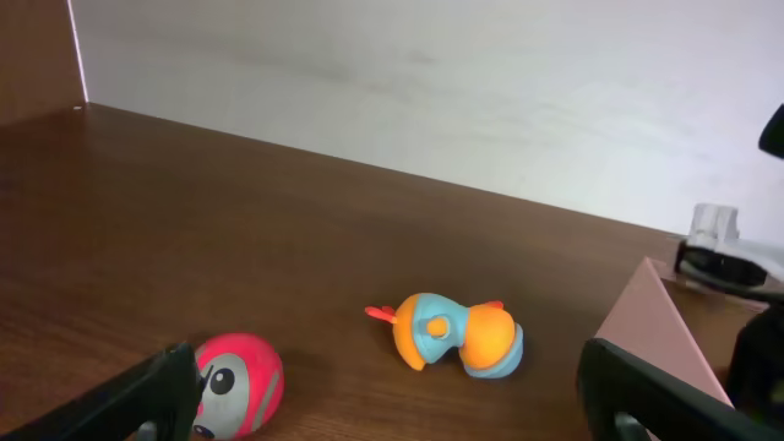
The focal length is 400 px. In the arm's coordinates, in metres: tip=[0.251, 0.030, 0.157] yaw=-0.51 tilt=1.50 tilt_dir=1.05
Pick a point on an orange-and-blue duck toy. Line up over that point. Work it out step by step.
Orange-and-blue duck toy: at (436, 325)
Going straight down, the gripper lands: below the image
Error right in the image ≈ 0.056 m
Error up in the image ≈ 0.141 m
Image right, in the arm's axes = (cos(yaw), sin(yaw)) = (cos(-0.51), sin(-0.51)) = (0.873, -0.488)
Image up, in the arm's axes = (-sin(yaw), cos(yaw)) = (0.488, 0.873)
Move = error right × image right + error up × image up = 0.056 × (0.873, -0.488) + 0.141 × (0.488, 0.873) = (0.118, 0.096) m
New position = tip + move = (0.251, 0.030) + (0.118, 0.096) = (0.369, 0.126) m
Distance to move = √(0.118² + 0.096²) = 0.152 m
Lined up before moving (within 0.02 m)? 0.152 ≥ 0.02, so no
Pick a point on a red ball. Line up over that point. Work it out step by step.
Red ball: at (238, 360)
Going straight down, the gripper lands: below the image
Error right in the image ≈ -0.064 m
Error up in the image ≈ 0.083 m
Image right, in the arm's axes = (cos(yaw), sin(yaw)) = (cos(-0.51), sin(-0.51)) = (0.873, -0.488)
Image up, in the arm's axes = (-sin(yaw), cos(yaw)) = (0.488, 0.873)
Move = error right × image right + error up × image up = -0.064 × (0.873, -0.488) + 0.083 × (0.488, 0.873) = (-0.015, 0.104) m
New position = tip + move = (0.251, 0.030) + (-0.015, 0.104) = (0.236, 0.134) m
Distance to move = √((-0.015)² + 0.104²) = 0.105 m
Lined up before moving (within 0.02 m)? 0.105 ≥ 0.02, so no
